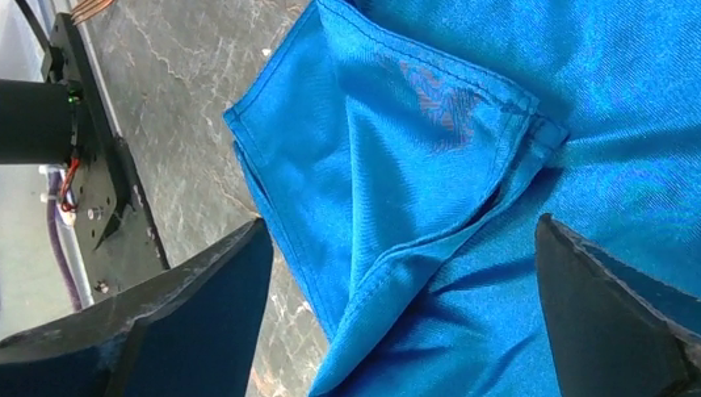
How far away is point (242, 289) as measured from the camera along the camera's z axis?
12.7 centimetres

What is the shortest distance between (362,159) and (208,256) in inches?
4.31

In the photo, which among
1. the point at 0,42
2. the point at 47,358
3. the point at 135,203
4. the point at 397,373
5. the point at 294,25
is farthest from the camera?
the point at 0,42

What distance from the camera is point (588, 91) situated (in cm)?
15.7

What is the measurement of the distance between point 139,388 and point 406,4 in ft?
0.55

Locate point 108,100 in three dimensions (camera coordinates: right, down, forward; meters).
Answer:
(-0.179, -0.074, 0.438)

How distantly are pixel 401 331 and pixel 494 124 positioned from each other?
0.267 feet

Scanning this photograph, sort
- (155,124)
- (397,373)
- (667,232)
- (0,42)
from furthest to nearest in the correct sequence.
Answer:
1. (0,42)
2. (155,124)
3. (397,373)
4. (667,232)

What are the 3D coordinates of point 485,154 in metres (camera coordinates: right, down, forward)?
(0.043, -0.014, 0.176)

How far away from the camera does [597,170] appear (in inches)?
6.16

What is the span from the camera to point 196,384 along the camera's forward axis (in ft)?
0.34

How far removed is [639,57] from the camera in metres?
0.14

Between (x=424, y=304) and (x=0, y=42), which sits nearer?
(x=424, y=304)

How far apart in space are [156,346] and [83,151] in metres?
0.40

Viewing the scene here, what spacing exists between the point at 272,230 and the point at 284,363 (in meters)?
0.06

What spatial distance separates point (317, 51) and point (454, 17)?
0.242 ft

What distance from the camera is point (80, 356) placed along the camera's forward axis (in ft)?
0.23

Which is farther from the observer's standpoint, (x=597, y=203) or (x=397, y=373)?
(x=397, y=373)

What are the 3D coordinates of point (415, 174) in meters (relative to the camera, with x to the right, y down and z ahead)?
(0.024, -0.009, 0.206)

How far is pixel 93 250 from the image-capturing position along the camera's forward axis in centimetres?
45.1

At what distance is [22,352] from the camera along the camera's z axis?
7.1 cm

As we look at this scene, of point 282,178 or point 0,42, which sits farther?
point 0,42

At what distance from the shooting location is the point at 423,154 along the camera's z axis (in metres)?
0.20
